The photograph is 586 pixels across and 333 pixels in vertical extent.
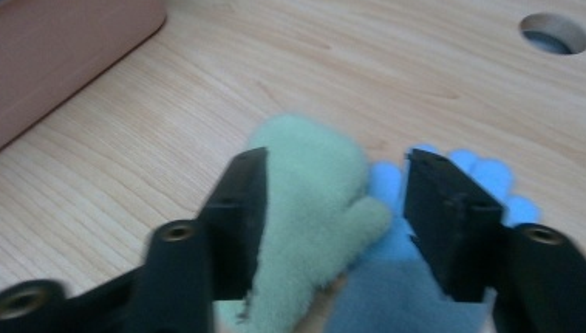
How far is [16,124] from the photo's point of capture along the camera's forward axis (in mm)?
214

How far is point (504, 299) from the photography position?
65mm

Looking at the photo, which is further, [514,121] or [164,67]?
[164,67]

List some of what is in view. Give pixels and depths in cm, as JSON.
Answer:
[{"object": "grey-rimmed pink bin", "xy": [54, 37], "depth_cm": 20.5}, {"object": "green mitten", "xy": [310, 177], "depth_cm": 16.9}, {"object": "blue glove", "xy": [410, 284], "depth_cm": 15.0}]

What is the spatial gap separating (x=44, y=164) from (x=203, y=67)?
118mm

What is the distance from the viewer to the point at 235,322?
5.34 inches

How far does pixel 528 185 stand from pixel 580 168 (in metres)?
0.036

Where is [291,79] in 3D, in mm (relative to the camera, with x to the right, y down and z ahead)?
(-1, -61, 236)

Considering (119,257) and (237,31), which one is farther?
(237,31)

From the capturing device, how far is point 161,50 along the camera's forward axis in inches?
10.16

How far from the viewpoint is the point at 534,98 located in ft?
0.715

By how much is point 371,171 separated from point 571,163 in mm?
119

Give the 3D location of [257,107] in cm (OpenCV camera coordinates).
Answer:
(-2.3, -3.9, 22.4)

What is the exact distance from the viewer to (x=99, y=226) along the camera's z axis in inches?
7.36

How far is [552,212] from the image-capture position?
17.7cm

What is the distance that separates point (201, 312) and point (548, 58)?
29.1cm

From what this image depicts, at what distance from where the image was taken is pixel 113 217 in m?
0.189

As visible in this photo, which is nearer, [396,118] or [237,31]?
[396,118]
